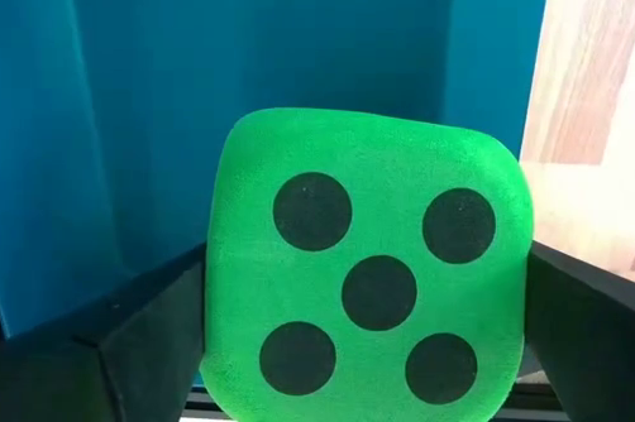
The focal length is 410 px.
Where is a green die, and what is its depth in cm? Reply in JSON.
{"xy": [369, 230], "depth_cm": 9.0}
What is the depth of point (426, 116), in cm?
19.4
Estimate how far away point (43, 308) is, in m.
0.174
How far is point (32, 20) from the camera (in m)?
0.160
